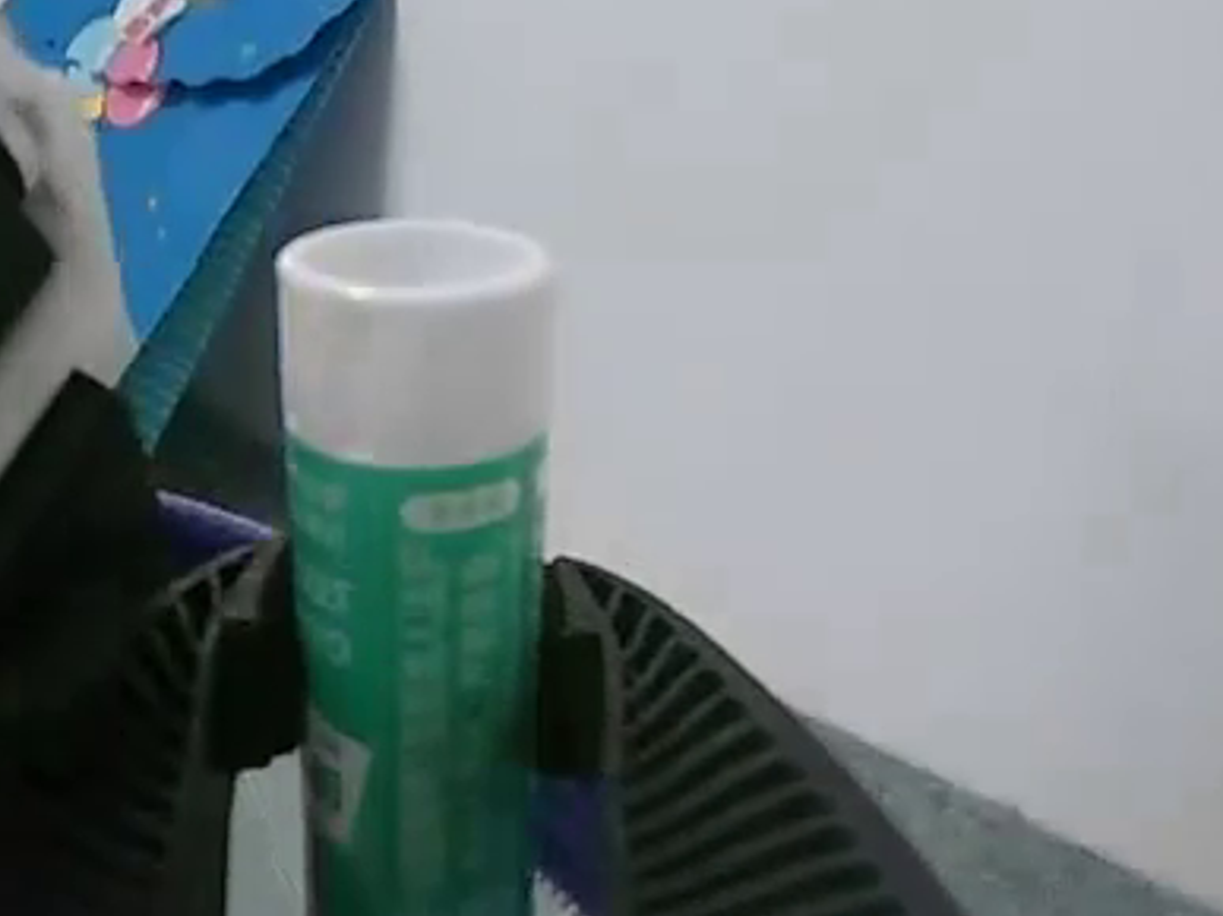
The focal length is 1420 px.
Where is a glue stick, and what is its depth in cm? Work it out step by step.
Position in the image: (415, 788)
Endpoints: (304, 646), (538, 639)
Size in pixels = sqrt((538 - 304)^2 + (646 - 639)^2) = 234 px
Actual size: about 1.8 cm
Distance from the camera = focal length * actual size / size in pixels = 1420 * 1.8 / 234 = 10.9 cm
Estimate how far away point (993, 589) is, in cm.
43.6
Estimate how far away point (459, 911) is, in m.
0.118
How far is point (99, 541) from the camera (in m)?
0.120
